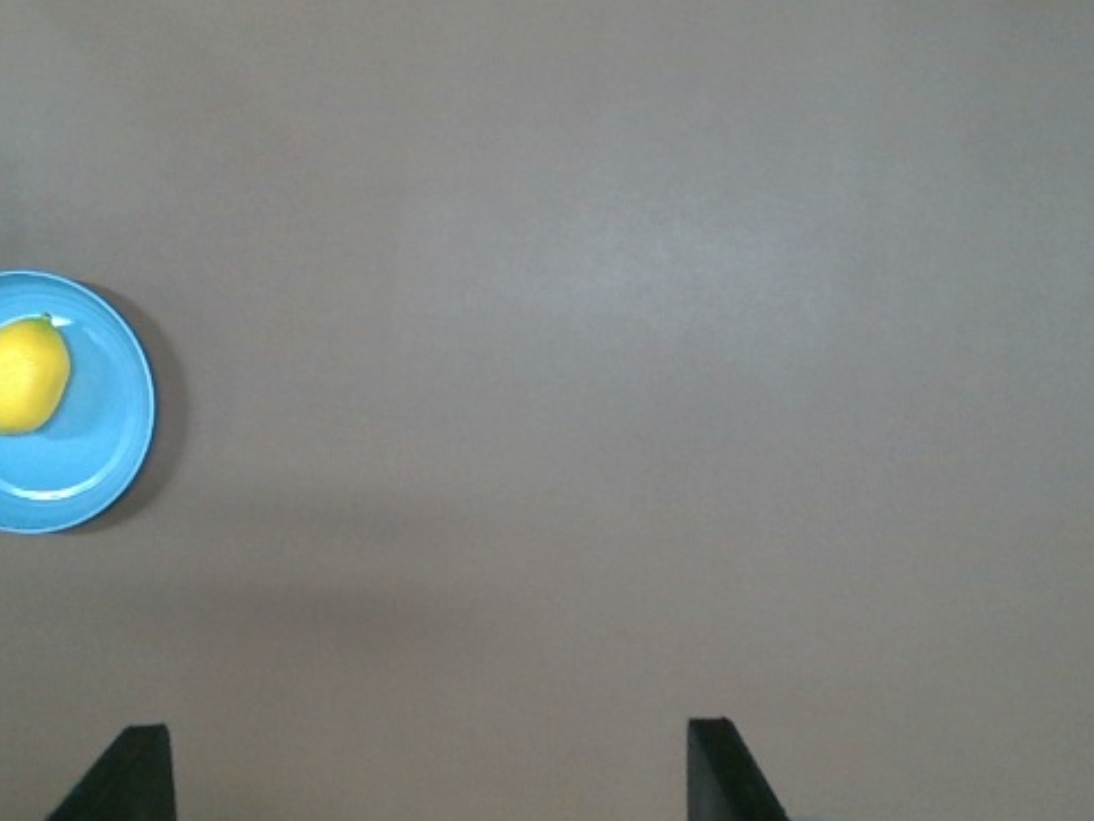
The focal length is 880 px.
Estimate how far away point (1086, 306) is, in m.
0.66
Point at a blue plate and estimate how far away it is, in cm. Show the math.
Pixel: (50, 478)
Edge pixels: (24, 272), (24, 532)
Size in pixels = 532 - 272 = 260 px
True size ≈ 19.6 cm
Distance from the camera = focal length * true size / size in pixels = 880 * 19.6 / 260 = 66.3 cm
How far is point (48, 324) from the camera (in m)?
0.64
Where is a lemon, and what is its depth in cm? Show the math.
Pixel: (16, 381)
Edge pixels: (18, 320), (18, 433)
Size in pixels = 433 - 320 = 113 px
True size ≈ 8.1 cm
Distance from the camera = focal length * true size / size in pixels = 880 * 8.1 / 113 = 63.1 cm
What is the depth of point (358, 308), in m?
0.67
